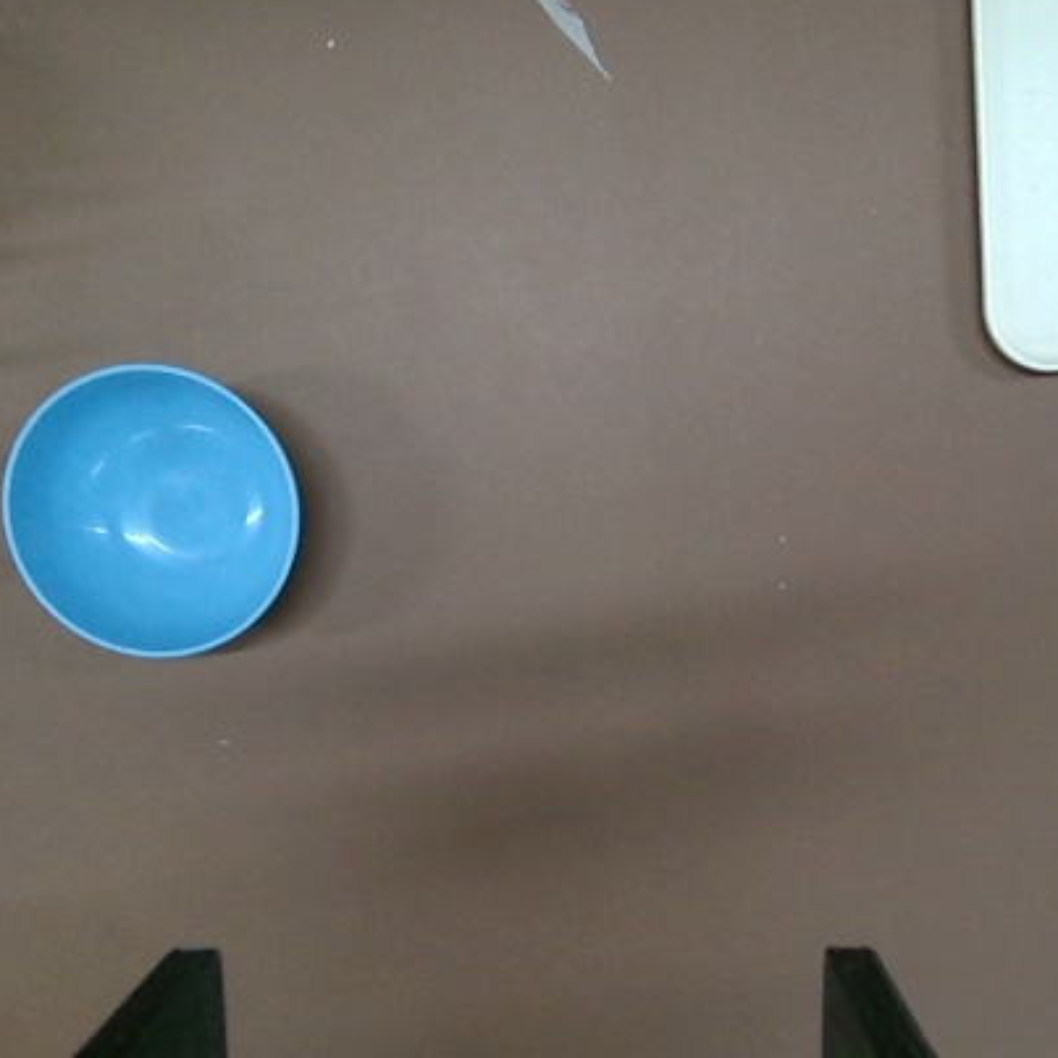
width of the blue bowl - 13.1 cm.
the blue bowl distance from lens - 50.2 cm.
